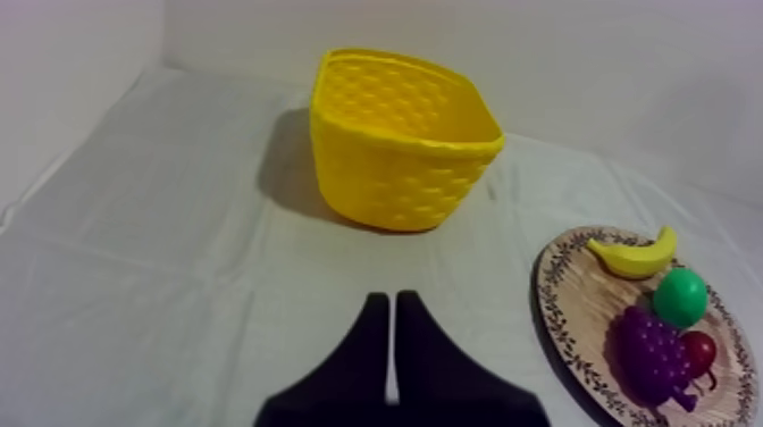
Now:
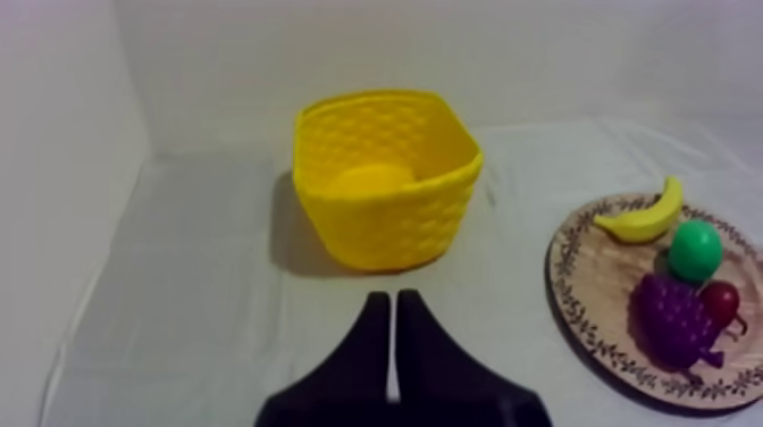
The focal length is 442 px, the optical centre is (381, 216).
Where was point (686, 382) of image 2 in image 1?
[652, 419]
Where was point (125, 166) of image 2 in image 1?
[133, 58]
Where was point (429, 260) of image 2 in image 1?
[418, 230]
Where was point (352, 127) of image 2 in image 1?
[374, 85]
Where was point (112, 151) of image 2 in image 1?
[127, 38]
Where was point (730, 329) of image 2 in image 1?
[698, 383]
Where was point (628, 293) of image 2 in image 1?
[608, 320]
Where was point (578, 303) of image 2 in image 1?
[560, 313]
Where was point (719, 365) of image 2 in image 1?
[690, 408]
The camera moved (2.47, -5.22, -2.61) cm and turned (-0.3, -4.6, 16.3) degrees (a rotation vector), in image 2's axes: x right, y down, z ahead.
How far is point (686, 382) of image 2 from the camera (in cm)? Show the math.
Match in image 1: (652, 419)
Lens distortion: too large to triangulate
Depth ≈ 31.0 cm
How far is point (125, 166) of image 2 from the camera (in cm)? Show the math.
Match in image 1: (133, 58)
Lens distortion: too large to triangulate
Depth ≈ 59.6 cm
